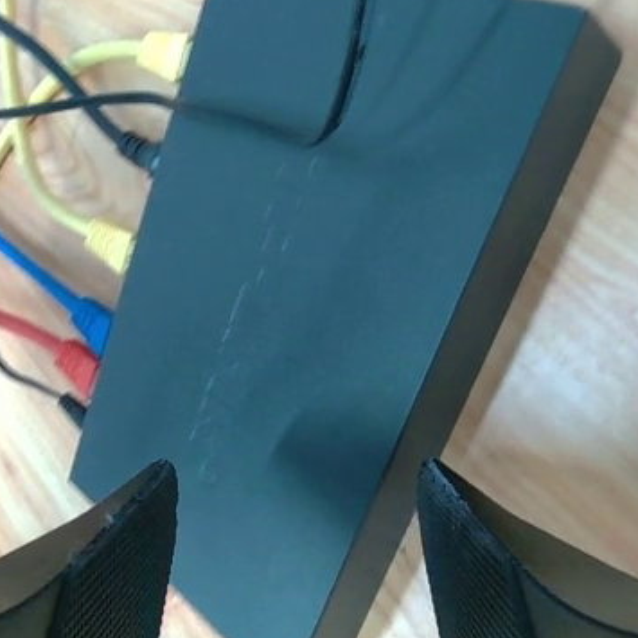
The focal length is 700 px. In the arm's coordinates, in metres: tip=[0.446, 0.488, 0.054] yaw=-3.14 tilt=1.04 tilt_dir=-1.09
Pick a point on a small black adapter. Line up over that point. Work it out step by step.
Small black adapter: pixel (320, 292)
Spot straight below the gripper: (323, 470)
Gap right in the image ≈ 0.001 m
Gap up in the image ≈ 0.039 m
Image right, in the arm's axes = (cos(yaw), sin(yaw)) = (cos(-3.14), sin(-3.14)) = (-1.000, -0.002)
Image up, in the arm's axes = (-sin(yaw), cos(yaw)) = (0.002, -1.000)
Move = gap right × image right + gap up × image up = 0.001 × (-1.000, -0.002) + 0.039 × (0.002, -1.000) = (-0.001, -0.039) m
Target = tip + move = (0.446, 0.488) + (-0.001, -0.039) = (0.445, 0.449) m
Distance to move = √((-0.001)² + (-0.039)²) = 0.039 m
Already lined up (within 0.02 m)? 0.039 ≥ 0.02, so no
